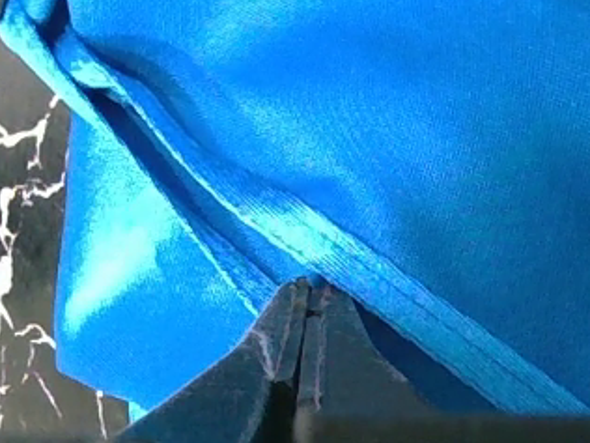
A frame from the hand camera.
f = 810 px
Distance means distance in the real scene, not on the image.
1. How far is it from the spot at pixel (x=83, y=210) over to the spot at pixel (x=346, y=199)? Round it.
approx 0.07 m
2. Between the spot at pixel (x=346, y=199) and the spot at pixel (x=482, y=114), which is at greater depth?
Looks like the spot at pixel (x=346, y=199).
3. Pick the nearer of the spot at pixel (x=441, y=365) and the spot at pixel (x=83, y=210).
The spot at pixel (x=441, y=365).
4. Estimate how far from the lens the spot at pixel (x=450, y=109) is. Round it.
Looks like 0.12 m.
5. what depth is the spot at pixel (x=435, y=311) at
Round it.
About 0.13 m from the camera.
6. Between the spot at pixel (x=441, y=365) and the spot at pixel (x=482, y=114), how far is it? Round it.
0.04 m or so.
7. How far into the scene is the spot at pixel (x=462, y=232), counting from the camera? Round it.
The depth is 0.13 m.
